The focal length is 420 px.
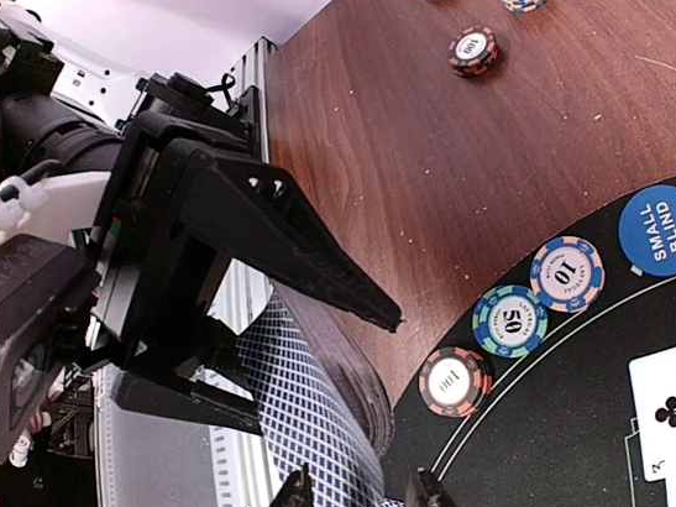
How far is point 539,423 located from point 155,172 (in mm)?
209

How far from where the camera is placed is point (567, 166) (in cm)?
22.0

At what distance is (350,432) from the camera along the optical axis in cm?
10.0

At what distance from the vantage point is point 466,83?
0.291 m

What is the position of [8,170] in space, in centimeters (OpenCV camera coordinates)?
(-14.1, -3.6, 13.9)

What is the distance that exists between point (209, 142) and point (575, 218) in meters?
0.193

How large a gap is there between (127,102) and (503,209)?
1.184 ft

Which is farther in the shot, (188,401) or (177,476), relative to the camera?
(177,476)

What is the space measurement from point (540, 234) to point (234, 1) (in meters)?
0.536

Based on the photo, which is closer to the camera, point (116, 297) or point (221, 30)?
point (116, 297)

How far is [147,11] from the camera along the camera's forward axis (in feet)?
1.665

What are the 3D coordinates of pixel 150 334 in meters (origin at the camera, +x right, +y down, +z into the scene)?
(-0.072, 0.031, 0.148)

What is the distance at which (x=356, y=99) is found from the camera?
375mm

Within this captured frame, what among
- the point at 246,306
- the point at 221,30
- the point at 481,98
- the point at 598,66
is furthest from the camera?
the point at 221,30

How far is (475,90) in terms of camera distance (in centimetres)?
28.3

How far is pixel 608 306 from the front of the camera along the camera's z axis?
0.182 metres

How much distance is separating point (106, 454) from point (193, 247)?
0.631m

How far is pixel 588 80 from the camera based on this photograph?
8.69 inches

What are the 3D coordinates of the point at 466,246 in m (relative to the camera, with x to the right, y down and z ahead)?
(0.081, -0.004, 0.255)

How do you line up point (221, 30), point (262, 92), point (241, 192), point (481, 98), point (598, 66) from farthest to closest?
1. point (221, 30)
2. point (262, 92)
3. point (481, 98)
4. point (598, 66)
5. point (241, 192)

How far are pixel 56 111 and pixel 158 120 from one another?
8.6cm

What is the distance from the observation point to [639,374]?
16.1 centimetres
